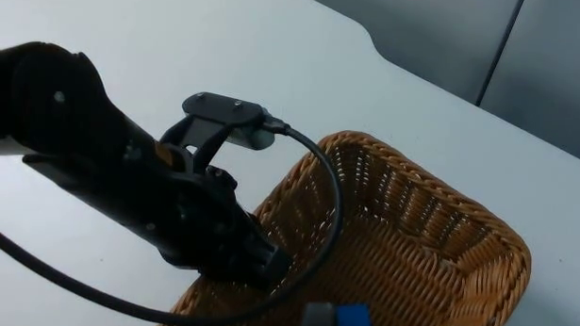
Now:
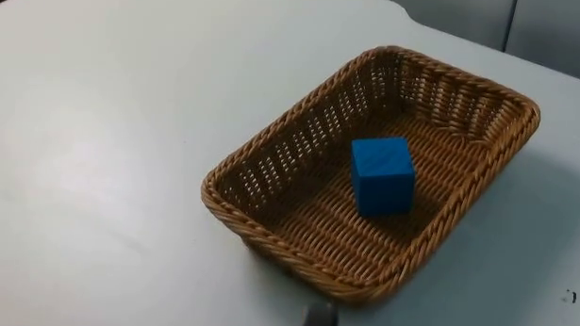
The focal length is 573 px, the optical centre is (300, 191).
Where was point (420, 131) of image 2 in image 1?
[385, 241]
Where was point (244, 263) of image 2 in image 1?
out of view
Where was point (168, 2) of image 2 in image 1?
[72, 6]
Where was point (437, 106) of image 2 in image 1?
[407, 214]
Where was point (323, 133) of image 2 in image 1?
hidden
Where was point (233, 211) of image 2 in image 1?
out of view
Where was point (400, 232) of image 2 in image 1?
out of view
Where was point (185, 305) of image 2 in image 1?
out of view
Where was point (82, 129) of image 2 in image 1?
out of view
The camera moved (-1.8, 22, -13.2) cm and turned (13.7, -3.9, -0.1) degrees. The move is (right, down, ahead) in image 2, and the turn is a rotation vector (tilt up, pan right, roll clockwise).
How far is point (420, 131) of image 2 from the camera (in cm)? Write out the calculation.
Same point in image 1: (385, 241)
Lens distortion: small
Without the rotation = (385, 241) rotated by (-13.7, 3.9, 0.1) degrees = (431, 387)
Shift in y = 387 - 131 = 256 px
Pixels from centre = 387 - 191 = 196 px
Depth = (focal length × move down - pixels from centre × move ahead) / shift = (573 × 22 - 196 × (-13.2)) / 256 = (12606 - (-2587.2)) / 256 = 15193.2 / 256 = 59.3 cm
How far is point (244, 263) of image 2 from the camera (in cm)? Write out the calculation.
Same point in image 1: out of view, so can't triangulate
Depth ≈ 49.7 cm
